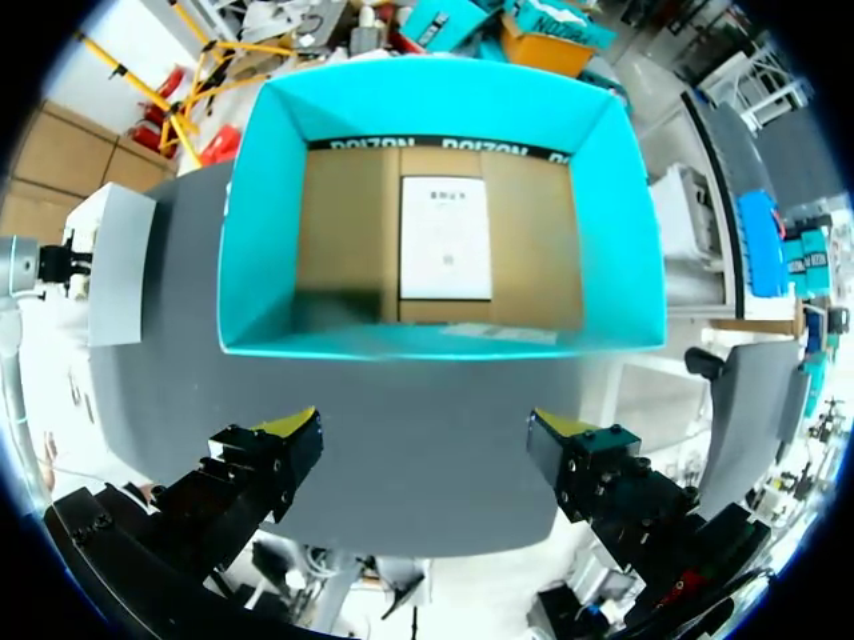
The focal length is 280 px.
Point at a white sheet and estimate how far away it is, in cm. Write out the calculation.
Pixel: (443, 239)
Endpoints: (400, 237), (488, 239)
Span in the image = √((488 − 400)² + (239 − 237)²) = 88 px
Real span ≈ 11.1 cm
Distance from the camera = focal length × real span ÷ span in the image = 280 × 11.1 ÷ 88 = 35.3 cm
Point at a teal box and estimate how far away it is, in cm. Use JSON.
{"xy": [255, 240], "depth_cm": 24.0}
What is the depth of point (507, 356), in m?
0.191
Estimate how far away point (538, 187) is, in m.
0.342
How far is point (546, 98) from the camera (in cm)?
22.6
